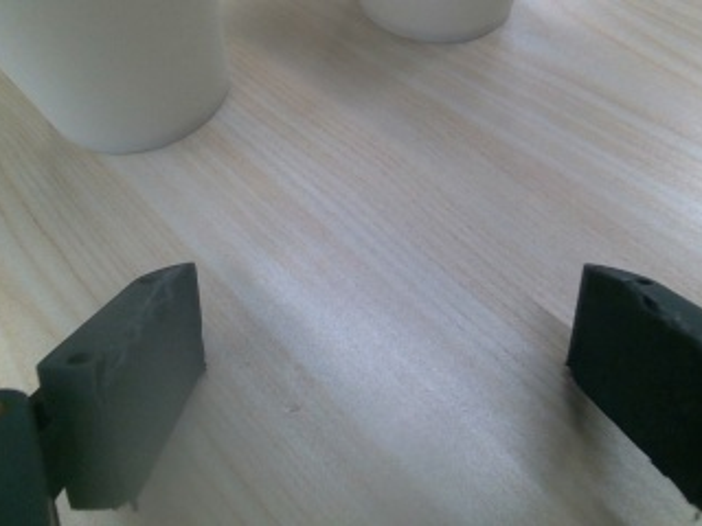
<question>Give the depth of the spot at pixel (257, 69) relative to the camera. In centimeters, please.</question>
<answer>14.9 centimeters from the camera.</answer>
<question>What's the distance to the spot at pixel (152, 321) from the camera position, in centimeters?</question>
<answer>It's roughly 7.2 centimeters from the lens.</answer>
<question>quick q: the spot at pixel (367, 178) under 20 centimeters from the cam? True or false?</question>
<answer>True.</answer>
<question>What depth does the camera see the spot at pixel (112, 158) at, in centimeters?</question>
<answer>It's roughly 13.1 centimeters from the lens.</answer>
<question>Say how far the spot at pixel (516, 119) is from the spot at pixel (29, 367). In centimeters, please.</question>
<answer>About 14.0 centimeters.</answer>
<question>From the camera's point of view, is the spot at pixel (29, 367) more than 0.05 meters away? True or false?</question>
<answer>True.</answer>
